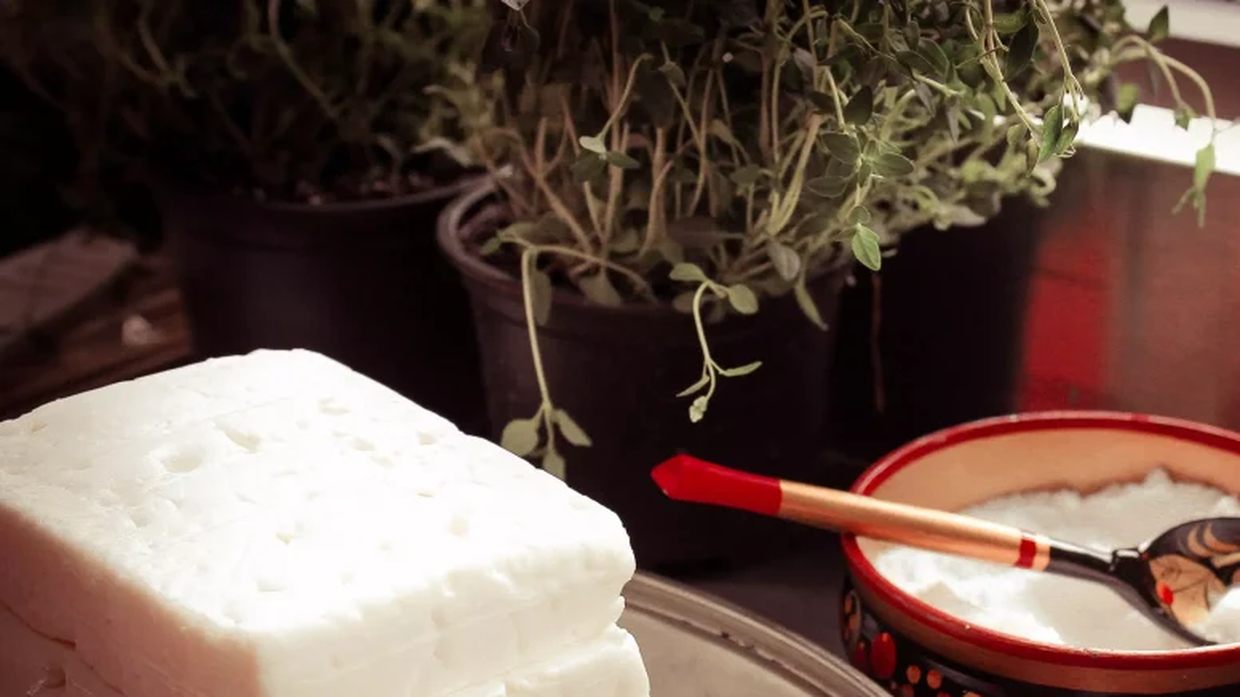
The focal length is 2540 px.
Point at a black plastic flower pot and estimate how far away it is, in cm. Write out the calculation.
Pixel: (649, 405)
Edge pixels: (438, 242), (809, 473)
Apparent size = sqrt((809 - 438)**2 + (473 - 242)**2) = 437 px
True size ~ 11.5 cm
Depth = focal length * true size / apparent size = 2540 * 11.5 / 437 = 66.8 cm
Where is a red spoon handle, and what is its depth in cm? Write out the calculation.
Pixel: (849, 512)
Edge pixels: (654, 472), (1049, 553)
Apparent size = sqrt((1049 - 654)**2 + (553 - 472)**2) = 403 px
True size ~ 9.8 cm
Depth = focal length * true size / apparent size = 2540 * 9.8 / 403 = 61.8 cm
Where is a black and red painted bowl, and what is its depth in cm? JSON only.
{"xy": [1106, 688], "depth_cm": 56.9}
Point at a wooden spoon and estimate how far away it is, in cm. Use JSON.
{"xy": [1135, 574], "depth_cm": 62.8}
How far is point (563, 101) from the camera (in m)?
0.625
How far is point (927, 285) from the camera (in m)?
0.750
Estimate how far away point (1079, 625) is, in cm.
62.8
